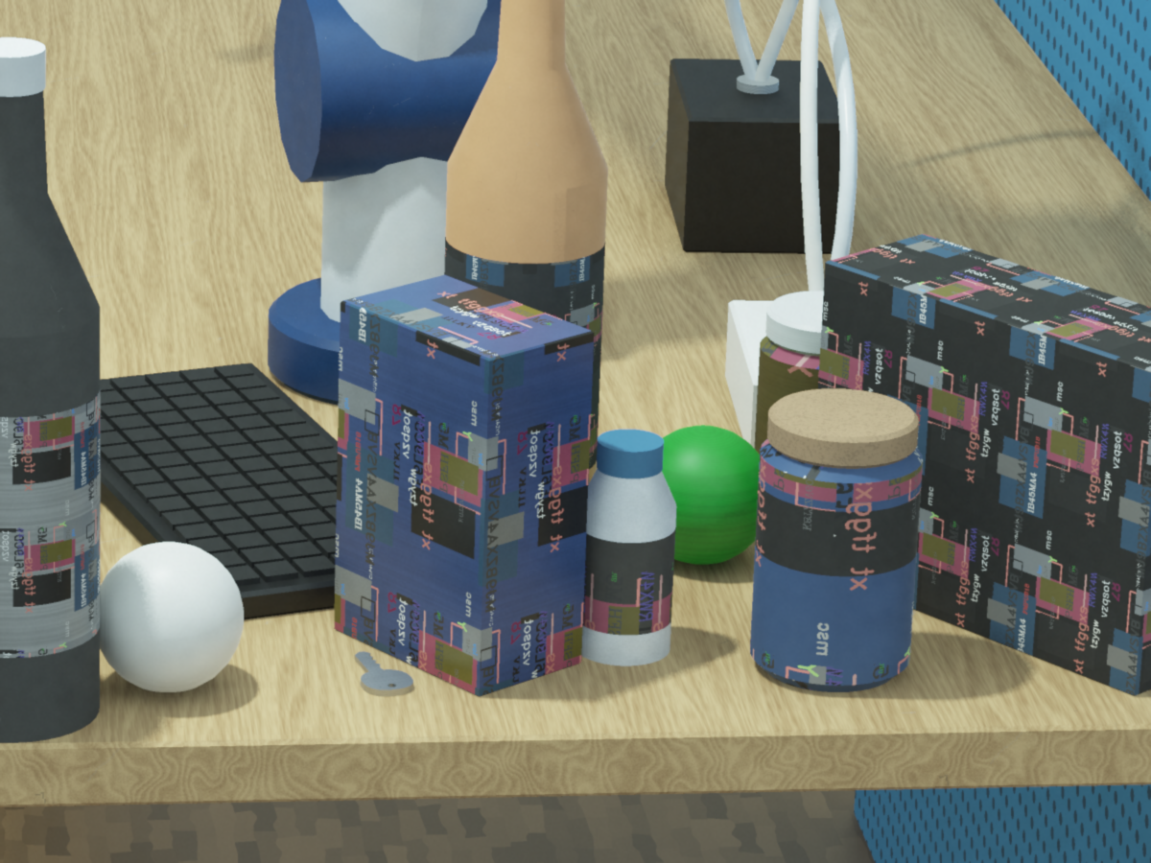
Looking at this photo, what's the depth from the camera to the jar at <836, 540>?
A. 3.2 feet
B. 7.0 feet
B
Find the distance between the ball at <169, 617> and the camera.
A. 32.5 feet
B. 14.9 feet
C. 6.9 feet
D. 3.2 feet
C
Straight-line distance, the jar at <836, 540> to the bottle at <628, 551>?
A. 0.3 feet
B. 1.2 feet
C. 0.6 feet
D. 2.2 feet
A
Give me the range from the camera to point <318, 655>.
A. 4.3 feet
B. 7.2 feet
B
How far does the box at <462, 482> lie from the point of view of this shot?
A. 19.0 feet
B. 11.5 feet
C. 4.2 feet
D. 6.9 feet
D
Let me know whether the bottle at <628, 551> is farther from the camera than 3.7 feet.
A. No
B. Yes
B
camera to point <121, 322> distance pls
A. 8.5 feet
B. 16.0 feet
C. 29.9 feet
A
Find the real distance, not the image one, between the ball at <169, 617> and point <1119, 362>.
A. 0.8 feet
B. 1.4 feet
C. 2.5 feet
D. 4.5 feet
B
